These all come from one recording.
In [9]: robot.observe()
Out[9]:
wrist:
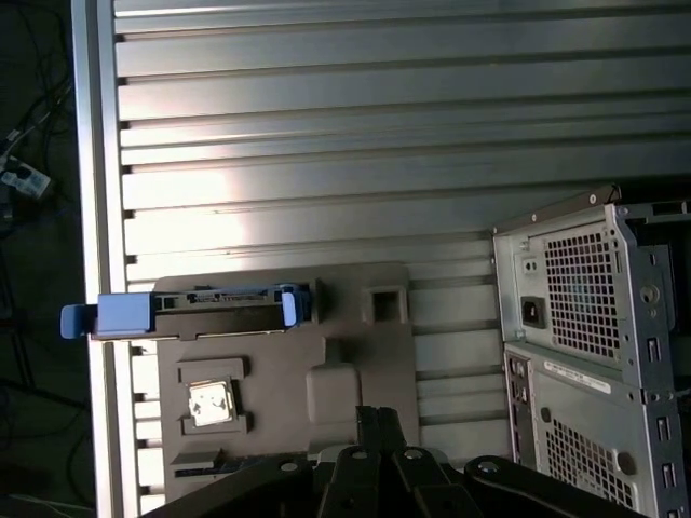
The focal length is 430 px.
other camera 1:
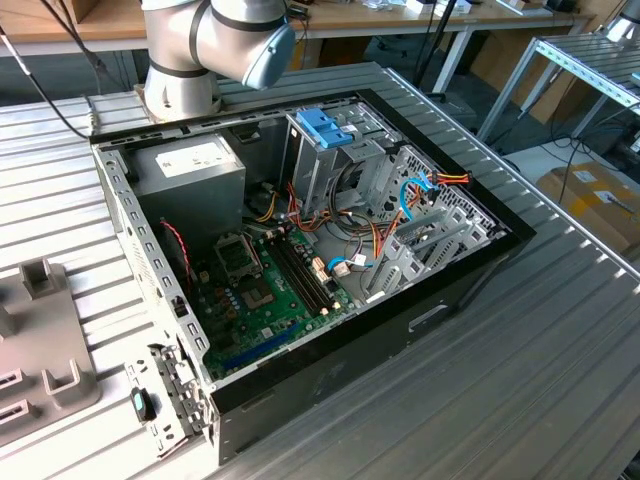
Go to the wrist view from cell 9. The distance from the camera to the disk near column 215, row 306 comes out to 218 millimeters.
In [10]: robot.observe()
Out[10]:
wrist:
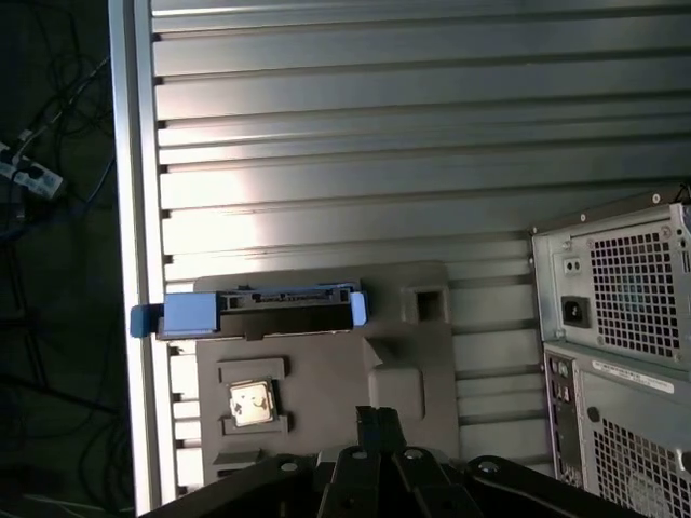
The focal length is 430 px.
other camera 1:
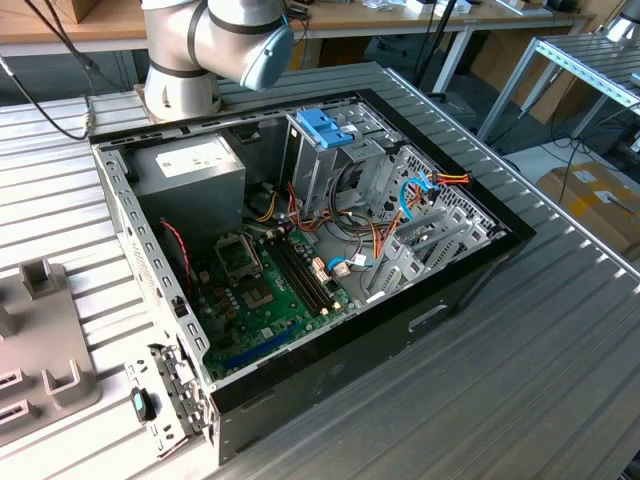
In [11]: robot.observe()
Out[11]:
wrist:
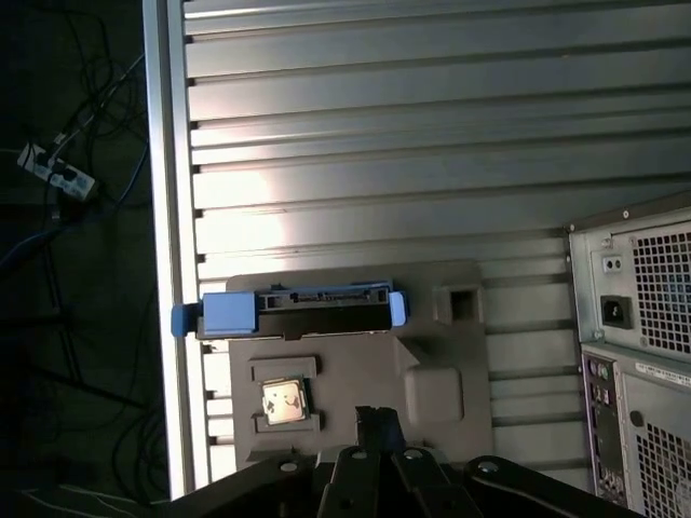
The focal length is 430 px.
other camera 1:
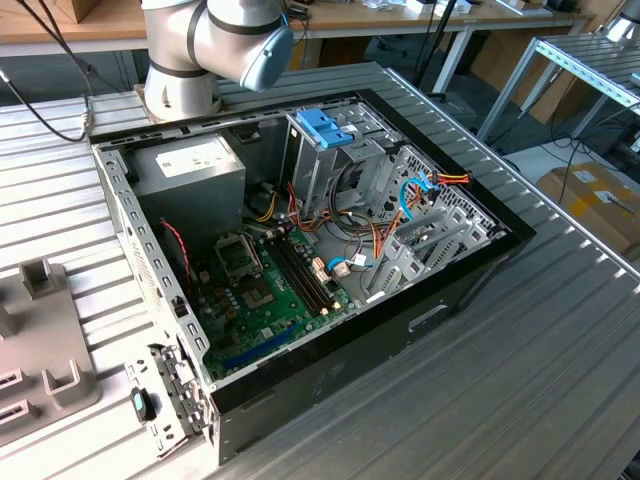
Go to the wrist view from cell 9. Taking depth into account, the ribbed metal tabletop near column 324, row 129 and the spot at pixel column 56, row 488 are 1327 millimeters apart.
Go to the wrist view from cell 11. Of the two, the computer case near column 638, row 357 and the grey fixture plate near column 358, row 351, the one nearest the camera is the computer case.
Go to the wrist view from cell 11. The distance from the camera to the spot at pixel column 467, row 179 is 373 millimeters.
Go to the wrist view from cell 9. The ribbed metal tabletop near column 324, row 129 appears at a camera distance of 381 millimeters.
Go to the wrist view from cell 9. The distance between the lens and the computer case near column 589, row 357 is 267 millimeters.
